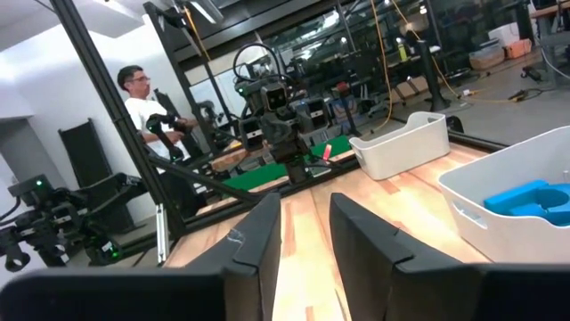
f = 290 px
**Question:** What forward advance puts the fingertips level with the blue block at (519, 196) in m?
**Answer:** 0.224

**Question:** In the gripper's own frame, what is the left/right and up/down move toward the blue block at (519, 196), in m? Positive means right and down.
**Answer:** 0.285, 0.114

